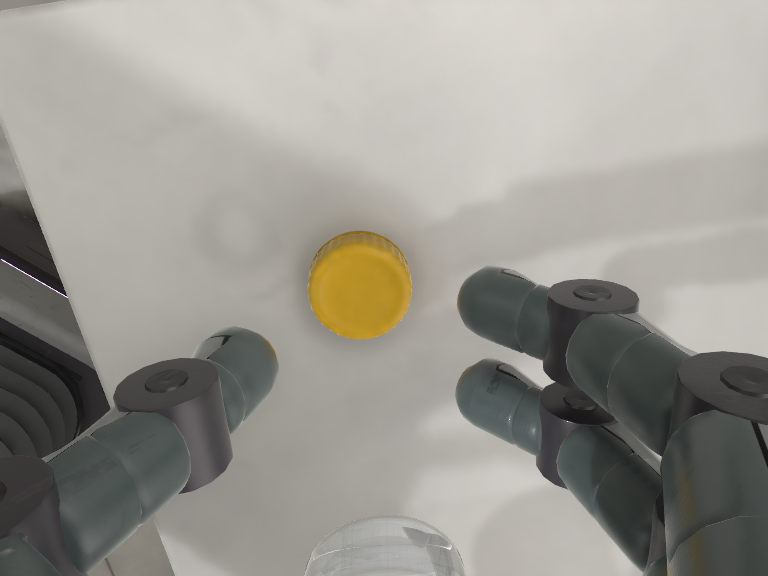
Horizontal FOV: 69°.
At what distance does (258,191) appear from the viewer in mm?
164

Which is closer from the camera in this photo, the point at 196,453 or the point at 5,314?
the point at 196,453

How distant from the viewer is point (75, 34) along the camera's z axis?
0.147 metres

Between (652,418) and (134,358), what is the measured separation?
15.8 centimetres

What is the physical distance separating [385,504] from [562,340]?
13.3 cm

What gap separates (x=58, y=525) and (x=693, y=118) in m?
0.178

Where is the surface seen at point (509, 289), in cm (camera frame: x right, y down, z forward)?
(2.5, 0.0, 11.2)

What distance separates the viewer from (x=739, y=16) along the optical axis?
15.1 centimetres

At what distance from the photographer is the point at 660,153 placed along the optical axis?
0.164m

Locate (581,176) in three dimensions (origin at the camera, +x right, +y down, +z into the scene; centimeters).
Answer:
(5.9, -3.3, 16.6)

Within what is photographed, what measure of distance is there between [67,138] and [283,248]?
67 mm

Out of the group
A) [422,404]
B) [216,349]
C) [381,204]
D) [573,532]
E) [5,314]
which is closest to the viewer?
[216,349]

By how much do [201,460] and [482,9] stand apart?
0.129m

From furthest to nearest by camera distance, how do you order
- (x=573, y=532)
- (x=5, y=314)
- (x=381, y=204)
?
1. (x=5, y=314)
2. (x=573, y=532)
3. (x=381, y=204)

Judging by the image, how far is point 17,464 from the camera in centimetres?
8.1

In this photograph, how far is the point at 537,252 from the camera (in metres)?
0.174

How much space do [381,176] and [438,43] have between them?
0.128 ft

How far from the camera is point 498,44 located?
5.98 inches

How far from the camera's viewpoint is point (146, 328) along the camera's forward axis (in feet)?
0.588

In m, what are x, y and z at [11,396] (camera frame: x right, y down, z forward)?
(-0.467, 0.136, 0.702)

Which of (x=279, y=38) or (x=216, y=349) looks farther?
(x=279, y=38)

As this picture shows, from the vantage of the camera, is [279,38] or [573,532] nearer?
[279,38]

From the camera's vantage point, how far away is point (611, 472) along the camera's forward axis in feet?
0.312
